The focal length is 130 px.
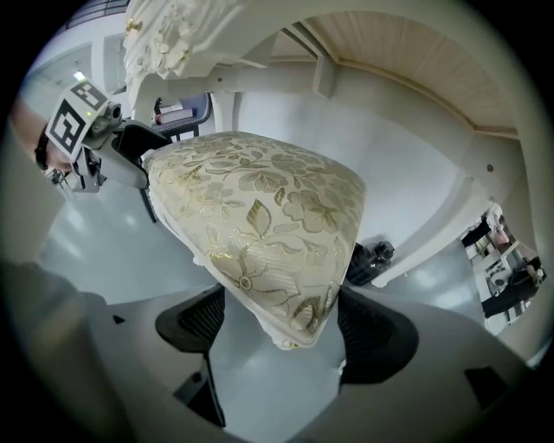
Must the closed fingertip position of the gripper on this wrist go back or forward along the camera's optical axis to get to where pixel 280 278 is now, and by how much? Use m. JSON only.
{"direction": "back", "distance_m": 0.043}

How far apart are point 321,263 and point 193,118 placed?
0.760 meters

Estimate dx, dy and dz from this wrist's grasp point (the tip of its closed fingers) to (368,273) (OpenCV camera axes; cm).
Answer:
(35.2, 14.7, 32.5)

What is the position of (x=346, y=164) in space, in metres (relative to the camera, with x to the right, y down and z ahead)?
(0.228, -0.195, 0.395)

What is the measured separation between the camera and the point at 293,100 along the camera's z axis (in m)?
0.356

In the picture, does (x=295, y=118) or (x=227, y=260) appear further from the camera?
(x=295, y=118)

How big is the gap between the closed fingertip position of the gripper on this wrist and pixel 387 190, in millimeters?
468

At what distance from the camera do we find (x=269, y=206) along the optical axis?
0.086 m

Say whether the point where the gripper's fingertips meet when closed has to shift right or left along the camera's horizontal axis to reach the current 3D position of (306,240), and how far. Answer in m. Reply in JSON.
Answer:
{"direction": "right", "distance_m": 0.023}

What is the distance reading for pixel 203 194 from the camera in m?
0.086

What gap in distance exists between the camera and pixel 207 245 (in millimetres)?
72

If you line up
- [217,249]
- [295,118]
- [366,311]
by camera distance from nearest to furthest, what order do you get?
[366,311], [217,249], [295,118]

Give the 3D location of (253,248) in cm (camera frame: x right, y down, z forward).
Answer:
(-1.4, 1.4, 6.9)

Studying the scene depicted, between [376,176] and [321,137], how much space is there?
225 mm

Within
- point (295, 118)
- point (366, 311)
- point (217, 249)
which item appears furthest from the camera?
point (295, 118)

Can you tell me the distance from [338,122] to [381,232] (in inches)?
16.91

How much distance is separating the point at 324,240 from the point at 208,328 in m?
0.086

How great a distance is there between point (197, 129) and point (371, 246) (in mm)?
899

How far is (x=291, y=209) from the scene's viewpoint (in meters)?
0.087

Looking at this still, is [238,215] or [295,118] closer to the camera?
[238,215]

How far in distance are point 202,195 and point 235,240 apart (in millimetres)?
44

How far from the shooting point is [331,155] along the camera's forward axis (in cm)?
40.6

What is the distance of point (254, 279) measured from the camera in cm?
6.3

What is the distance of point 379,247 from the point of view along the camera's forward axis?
392 mm

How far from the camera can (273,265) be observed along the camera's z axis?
6.6cm

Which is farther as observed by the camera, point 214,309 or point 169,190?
point 169,190

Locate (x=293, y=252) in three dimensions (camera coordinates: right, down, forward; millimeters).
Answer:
(8, 17, 71)
